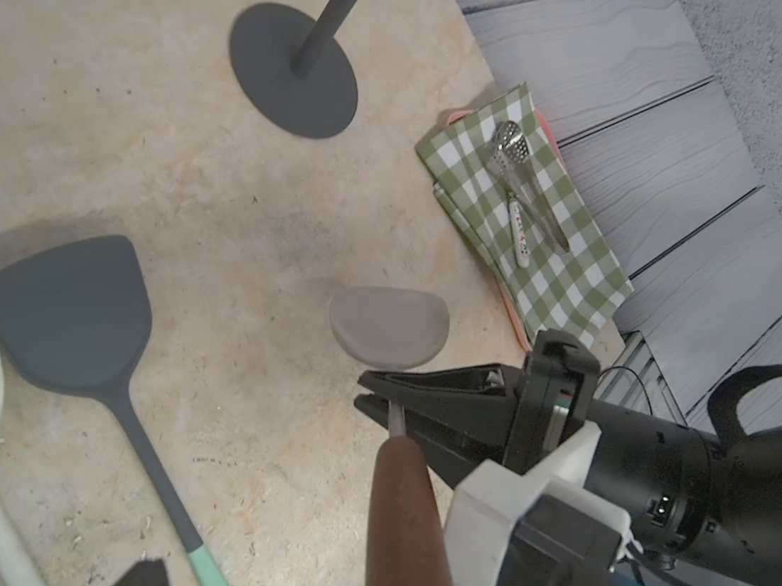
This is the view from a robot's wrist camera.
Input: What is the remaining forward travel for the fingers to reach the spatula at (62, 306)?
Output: ~20 cm
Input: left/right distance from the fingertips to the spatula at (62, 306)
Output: 18 cm to the left
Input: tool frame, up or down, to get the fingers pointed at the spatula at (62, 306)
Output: down
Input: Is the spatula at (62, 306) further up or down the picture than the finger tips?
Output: up
